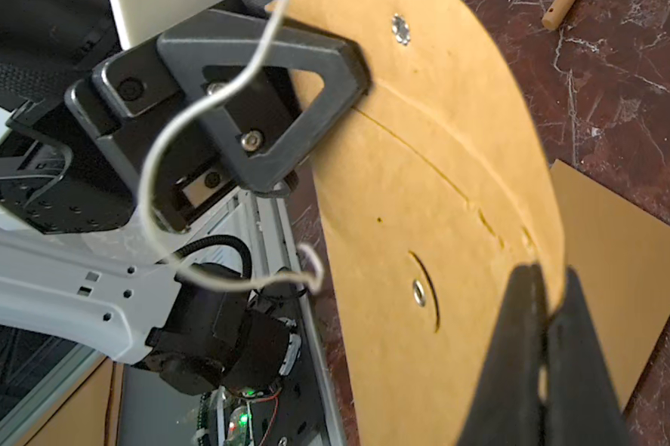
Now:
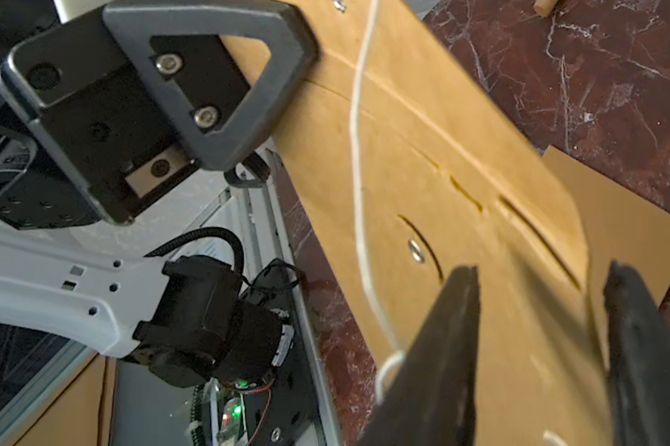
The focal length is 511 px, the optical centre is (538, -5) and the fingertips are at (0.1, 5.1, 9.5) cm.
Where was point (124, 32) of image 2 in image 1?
[177, 62]
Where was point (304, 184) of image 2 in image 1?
[327, 206]
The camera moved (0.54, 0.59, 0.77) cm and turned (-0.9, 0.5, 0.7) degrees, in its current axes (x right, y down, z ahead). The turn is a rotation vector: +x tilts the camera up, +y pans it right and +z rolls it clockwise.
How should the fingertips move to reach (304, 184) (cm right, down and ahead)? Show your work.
In image 1: (327, 206)
Lens distortion: small
Without the rotation = (327, 206) rotated by (0.9, -0.5, -0.7) degrees = (326, 200)
Parallax in x = 326 - 304 = 22 px
Pixels from centre = 326 - 538 = -212 px
Depth = (focal length · move right - pixels from centre · move ahead) / parallax = (511 · 0.54 - (-212) · 0.77) / 22 = (275.94 - (-163.24)) / 22 = 439.18 / 22 = 20.0 cm
Right of the camera ≈ -9.1 cm
Down from the camera ≈ 6.9 cm
From the fingertips = (right, down, depth) - fingertips = (-9.1, 6.9, 20.0) - (0.1, 5.1, 9.5) = (-9.2, 1.8, 10.5) cm
Between the fingers? no
